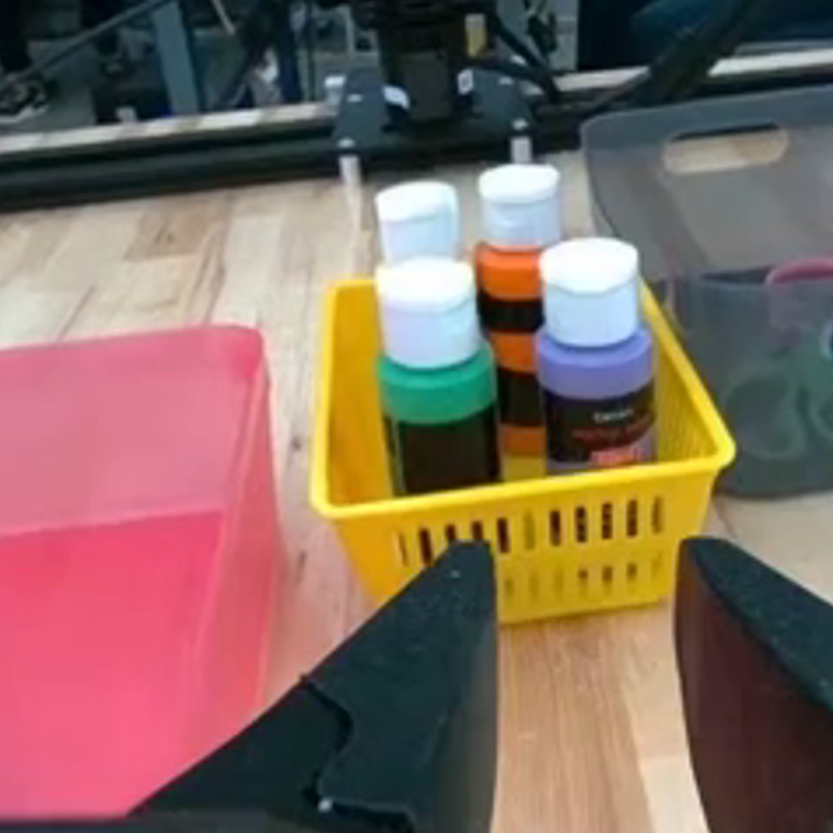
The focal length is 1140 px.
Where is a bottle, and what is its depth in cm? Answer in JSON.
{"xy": [596, 344], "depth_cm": 31.1}
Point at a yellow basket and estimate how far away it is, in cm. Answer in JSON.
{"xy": [586, 530], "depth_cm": 31.1}
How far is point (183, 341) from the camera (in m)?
0.374
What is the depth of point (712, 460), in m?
0.302
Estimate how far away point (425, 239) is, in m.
0.365
